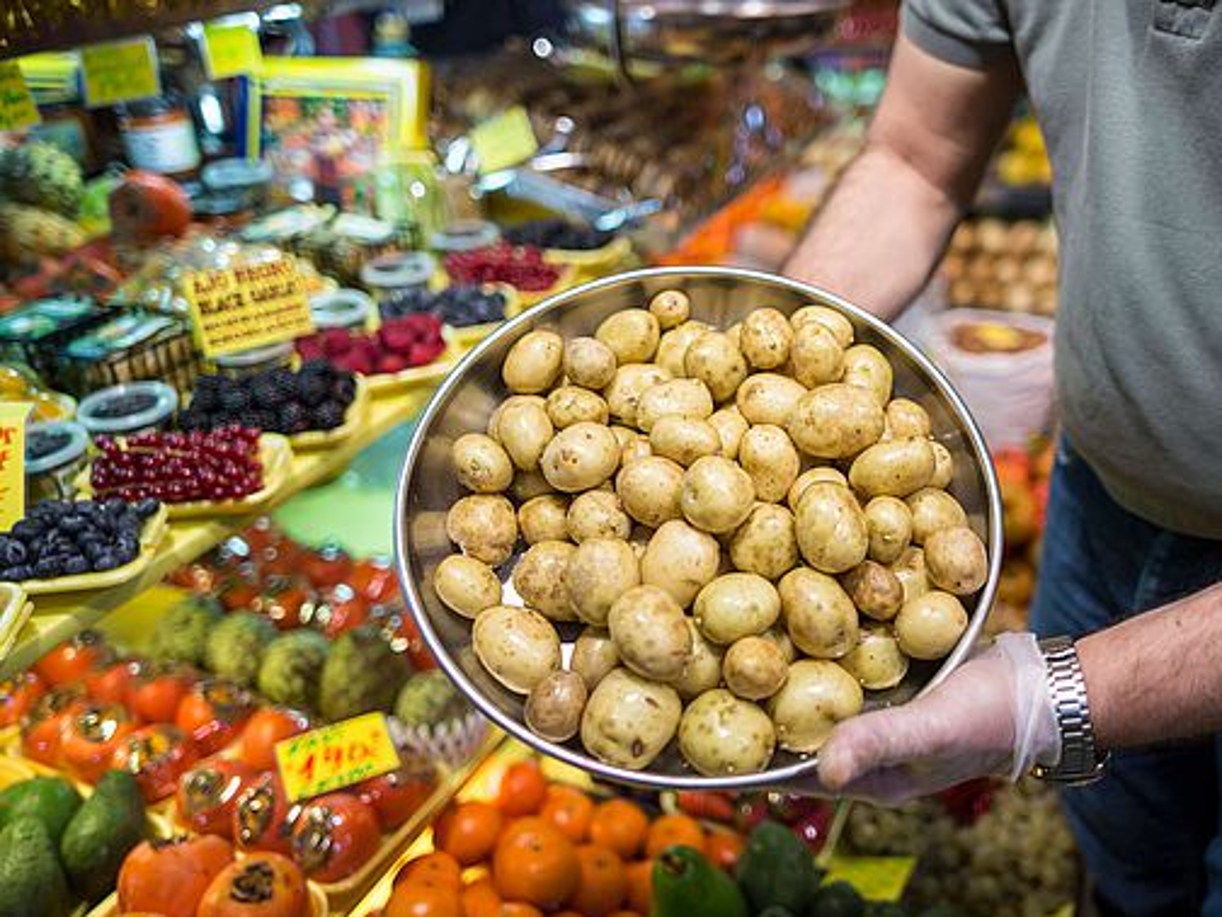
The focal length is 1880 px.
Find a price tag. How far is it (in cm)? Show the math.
Position in the image: (248, 306)
Edge pixels: (192, 311), (306, 299)
Size in pixels = √((306 - 192)² + (311 - 299)²) = 115 px
Physical size ≈ 8.1 cm
Depth = focal length × physical size / size in pixels = 1880 × 8.1 / 115 = 132.4 cm
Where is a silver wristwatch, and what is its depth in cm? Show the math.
Position in the image: (1070, 716)
Edge pixels: (1060, 639), (1077, 782)
Size in pixels = √((1077 - 1060)² + (782 - 639)²) = 144 px
Physical size ≈ 6.8 cm
Depth = focal length × physical size / size in pixels = 1880 × 6.8 / 144 = 88.8 cm
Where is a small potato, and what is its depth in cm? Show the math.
Position in the image: (629, 719)
Edge pixels: (587, 748), (675, 692)
Size in pixels = √((675 - 587)² + (748 - 692)²) = 104 px
Physical size ≈ 4.8 cm
Depth = focal length × physical size / size in pixels = 1880 × 4.8 / 104 = 86.8 cm
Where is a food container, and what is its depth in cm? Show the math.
Position in the image: (575, 321)
Edge pixels: (396, 534), (983, 442)
Size in pixels = √((983 - 396)² + (534 - 442)²) = 594 px
Physical size ≈ 31.0 cm
Depth = focal length × physical size / size in pixels = 1880 × 31.0 / 594 = 98.1 cm
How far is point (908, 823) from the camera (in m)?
1.420
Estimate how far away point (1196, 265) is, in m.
1.004
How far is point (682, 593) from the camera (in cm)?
90.8
